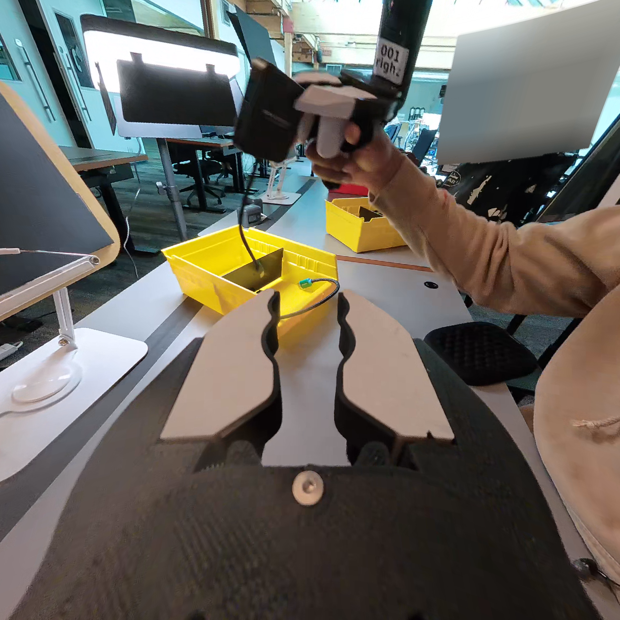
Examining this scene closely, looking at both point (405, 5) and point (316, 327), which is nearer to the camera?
point (405, 5)

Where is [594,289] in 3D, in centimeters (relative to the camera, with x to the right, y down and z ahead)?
(35.7, -2.6, 32.6)

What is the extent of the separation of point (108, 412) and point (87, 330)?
199mm

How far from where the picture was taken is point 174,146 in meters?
3.039

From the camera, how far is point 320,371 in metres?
0.422

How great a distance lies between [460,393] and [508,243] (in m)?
0.402

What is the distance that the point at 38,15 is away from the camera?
3.367 meters

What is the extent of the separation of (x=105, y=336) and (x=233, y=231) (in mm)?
350

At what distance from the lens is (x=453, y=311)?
57.6 cm

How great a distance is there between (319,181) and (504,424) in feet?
5.231

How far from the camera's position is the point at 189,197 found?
3389 millimetres

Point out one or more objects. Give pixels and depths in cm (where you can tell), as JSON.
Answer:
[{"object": "cord", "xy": [242, 232]}, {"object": "switch", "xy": [268, 117], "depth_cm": 20.7}, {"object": "green plug", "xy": [304, 284], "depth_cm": 58.8}, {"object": "smooth grey bench", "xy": [396, 295], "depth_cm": 61.8}, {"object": "yellow bin", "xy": [201, 272], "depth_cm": 46.9}, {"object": "black divider", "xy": [274, 263], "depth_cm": 59.8}]

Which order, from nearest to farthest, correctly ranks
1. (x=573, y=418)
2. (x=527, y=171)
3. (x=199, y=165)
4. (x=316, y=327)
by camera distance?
1. (x=573, y=418)
2. (x=316, y=327)
3. (x=527, y=171)
4. (x=199, y=165)

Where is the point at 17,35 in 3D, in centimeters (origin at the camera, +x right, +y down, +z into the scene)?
(-368.0, -345.6, 327.3)

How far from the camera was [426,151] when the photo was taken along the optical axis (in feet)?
8.958

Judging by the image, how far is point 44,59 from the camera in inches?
140.55

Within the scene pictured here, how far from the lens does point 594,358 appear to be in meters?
0.297

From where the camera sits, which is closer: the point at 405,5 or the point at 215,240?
the point at 405,5
